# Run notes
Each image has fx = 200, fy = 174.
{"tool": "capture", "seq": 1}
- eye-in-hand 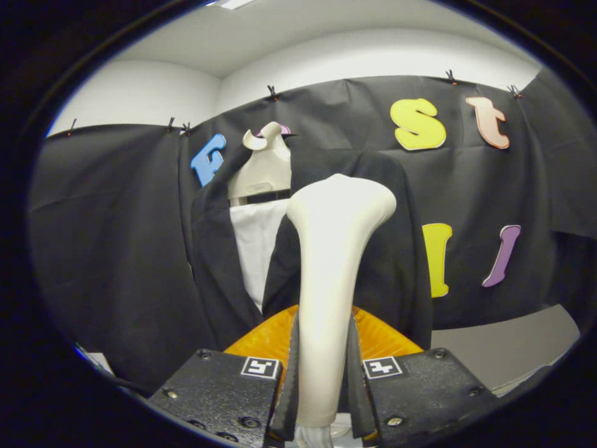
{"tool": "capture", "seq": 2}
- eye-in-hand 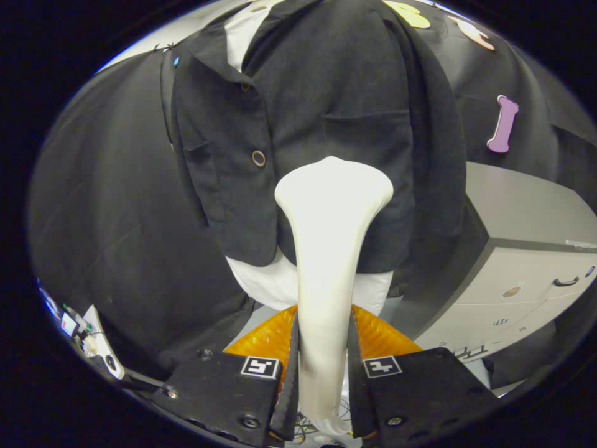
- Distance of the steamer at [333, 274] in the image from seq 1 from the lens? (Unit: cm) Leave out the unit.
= 11.9
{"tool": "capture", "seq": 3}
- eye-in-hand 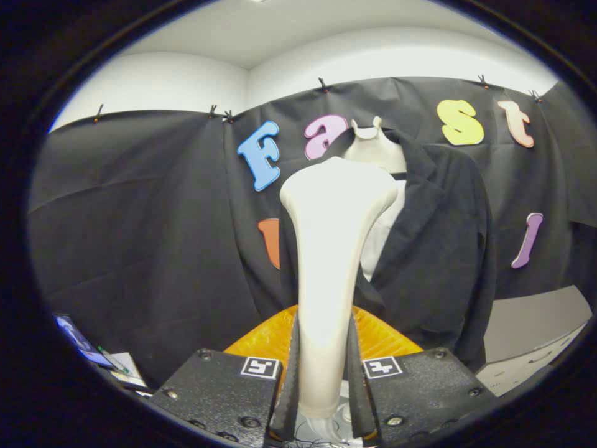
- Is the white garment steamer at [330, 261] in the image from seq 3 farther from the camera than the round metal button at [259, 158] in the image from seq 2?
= No.
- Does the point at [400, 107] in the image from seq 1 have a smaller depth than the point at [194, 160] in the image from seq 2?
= No.
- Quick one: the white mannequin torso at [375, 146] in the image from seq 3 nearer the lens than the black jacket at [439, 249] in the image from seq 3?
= No.
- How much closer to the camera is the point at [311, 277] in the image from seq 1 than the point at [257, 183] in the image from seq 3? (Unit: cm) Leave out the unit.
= 79.4
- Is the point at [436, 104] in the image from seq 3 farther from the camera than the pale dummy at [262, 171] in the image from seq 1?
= Yes.
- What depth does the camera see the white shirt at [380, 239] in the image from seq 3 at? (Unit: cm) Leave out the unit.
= 32.6
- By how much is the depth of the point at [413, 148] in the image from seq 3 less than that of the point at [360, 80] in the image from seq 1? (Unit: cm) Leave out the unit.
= 29.7
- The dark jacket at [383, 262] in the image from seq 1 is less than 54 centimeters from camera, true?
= Yes.
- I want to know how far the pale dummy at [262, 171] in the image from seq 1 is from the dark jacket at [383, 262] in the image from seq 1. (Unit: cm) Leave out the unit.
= 23.2
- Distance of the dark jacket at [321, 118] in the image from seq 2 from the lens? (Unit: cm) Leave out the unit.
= 20.0
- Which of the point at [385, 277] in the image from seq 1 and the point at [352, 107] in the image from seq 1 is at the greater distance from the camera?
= point at [352, 107] in the image from seq 1
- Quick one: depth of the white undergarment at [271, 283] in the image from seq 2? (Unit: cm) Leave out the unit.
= 39.4
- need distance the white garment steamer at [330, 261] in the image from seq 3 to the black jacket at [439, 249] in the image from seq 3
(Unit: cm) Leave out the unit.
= 26.5
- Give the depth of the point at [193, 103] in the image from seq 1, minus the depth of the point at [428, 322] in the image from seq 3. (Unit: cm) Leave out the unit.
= 92.9
